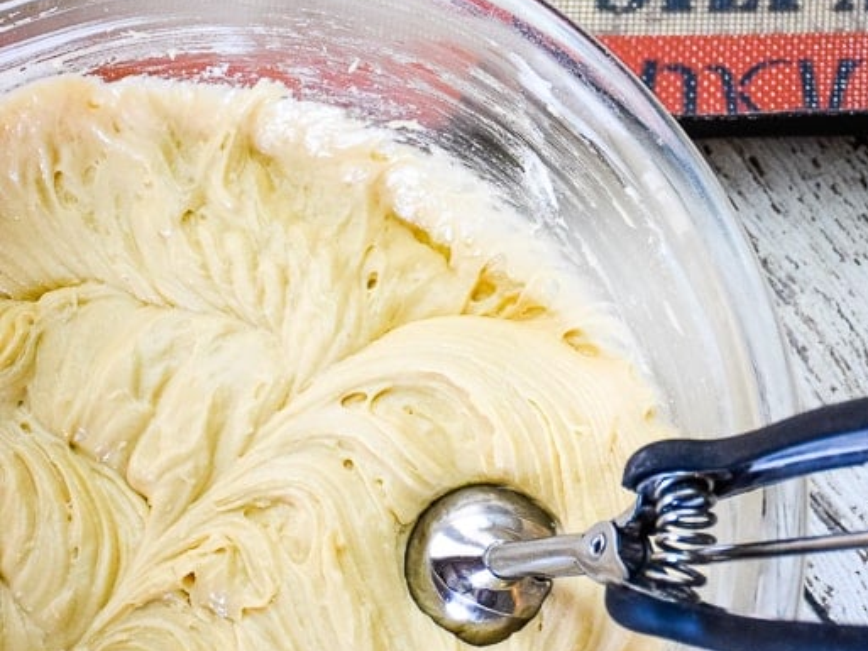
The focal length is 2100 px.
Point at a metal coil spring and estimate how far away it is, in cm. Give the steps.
Pixel: (675, 531)
Endpoints: (674, 594), (679, 474)
Size in pixels = √((679 - 674)² + (594 - 474)²) = 120 px
True size ≈ 3.1 cm
Depth = focal length × true size / size in pixels = 2100 × 3.1 / 120 = 54.2 cm
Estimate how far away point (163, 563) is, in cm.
63.8
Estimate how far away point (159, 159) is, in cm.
68.3
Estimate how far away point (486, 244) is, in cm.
68.6
